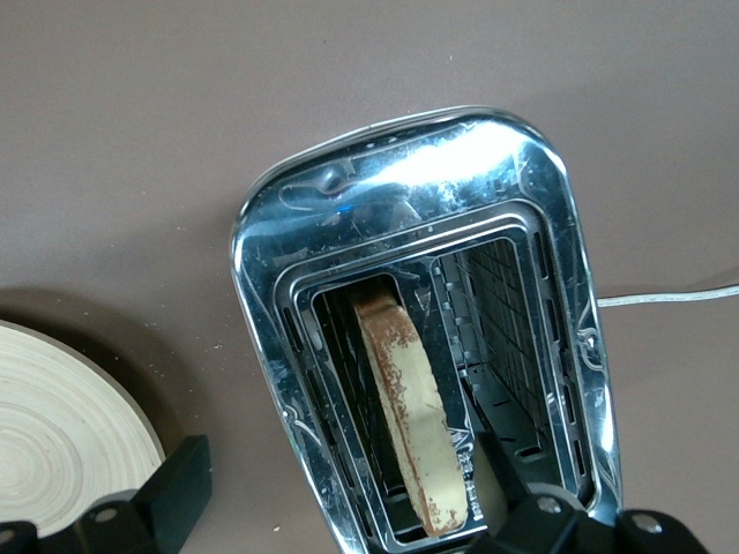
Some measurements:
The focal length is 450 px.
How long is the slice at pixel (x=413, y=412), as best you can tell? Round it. roughly 10 cm
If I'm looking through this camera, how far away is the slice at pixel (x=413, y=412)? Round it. roughly 16 cm
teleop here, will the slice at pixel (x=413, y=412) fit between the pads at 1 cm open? no
